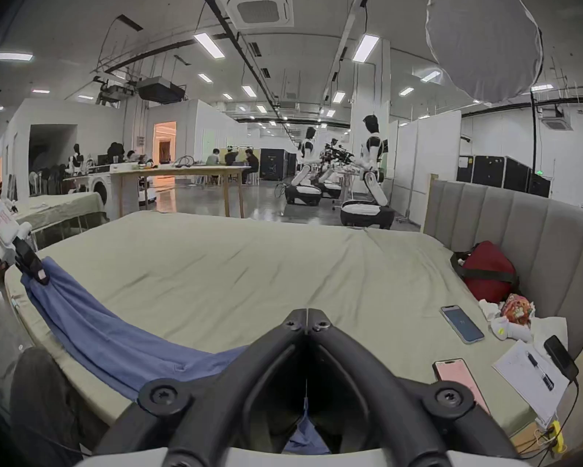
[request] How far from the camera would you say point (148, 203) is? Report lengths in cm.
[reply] around 362.4 centimeters
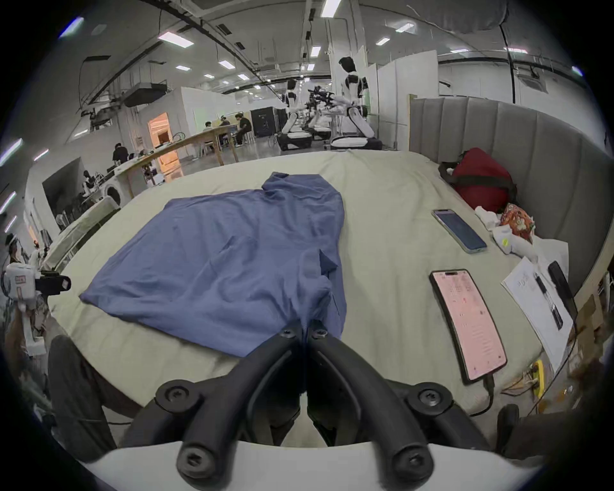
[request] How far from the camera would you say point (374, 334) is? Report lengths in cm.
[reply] around 18.0 centimeters
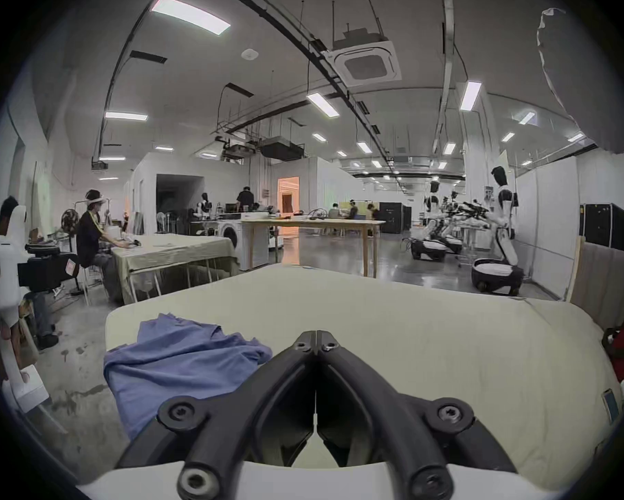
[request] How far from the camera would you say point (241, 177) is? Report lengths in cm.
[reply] around 724.3 centimeters
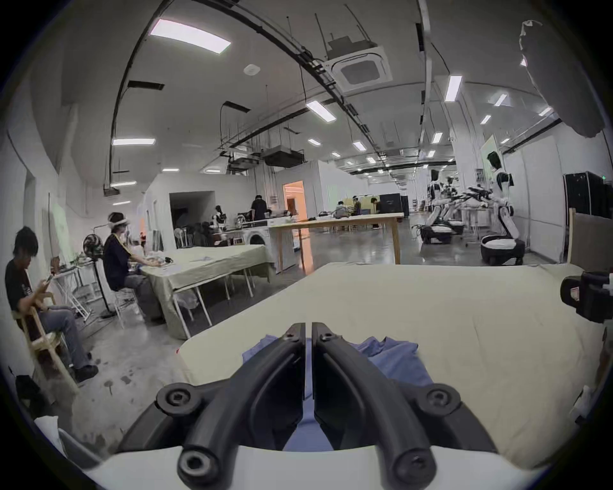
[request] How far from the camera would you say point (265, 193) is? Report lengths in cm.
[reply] around 751.8 centimeters
